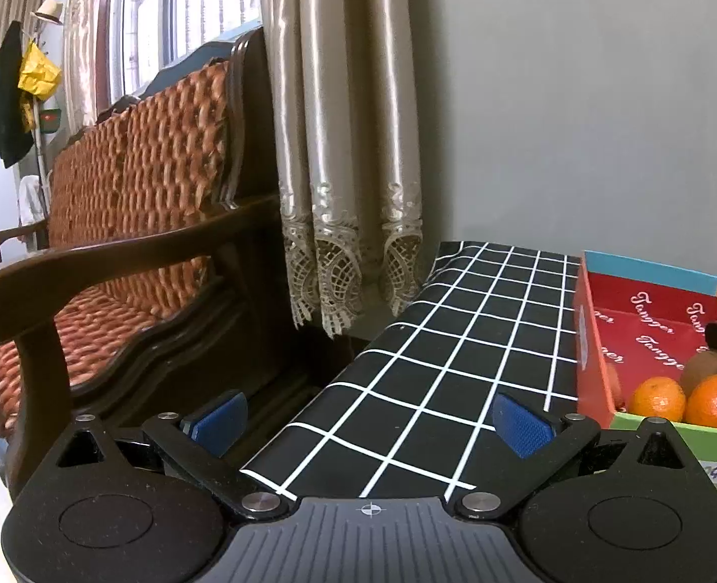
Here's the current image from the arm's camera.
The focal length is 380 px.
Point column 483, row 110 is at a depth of 500 mm.
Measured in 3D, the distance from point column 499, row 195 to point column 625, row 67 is 291 mm.
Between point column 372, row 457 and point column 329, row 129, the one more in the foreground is point column 372, row 457.
